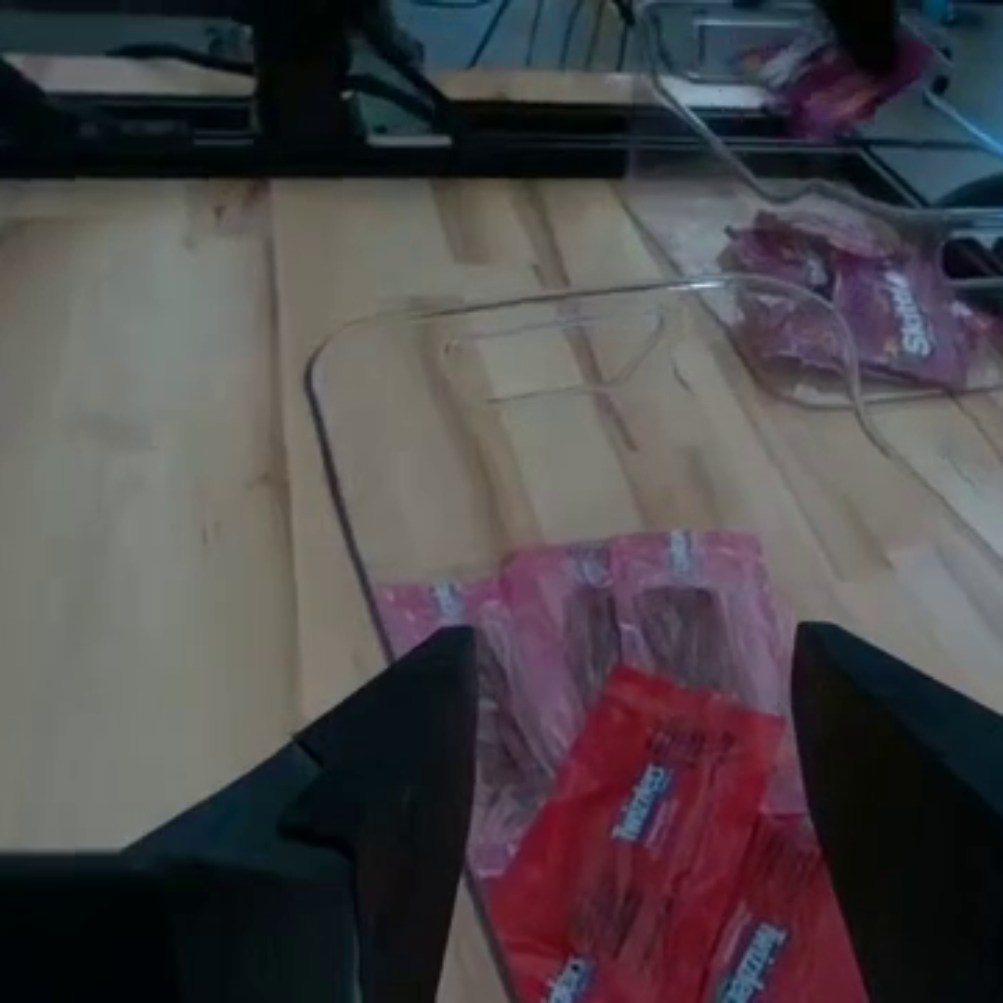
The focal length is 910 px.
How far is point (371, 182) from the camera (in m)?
0.540
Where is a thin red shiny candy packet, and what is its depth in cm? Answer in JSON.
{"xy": [611, 895], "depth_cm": 23.4}
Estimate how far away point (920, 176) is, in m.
0.585
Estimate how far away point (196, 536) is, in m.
0.330
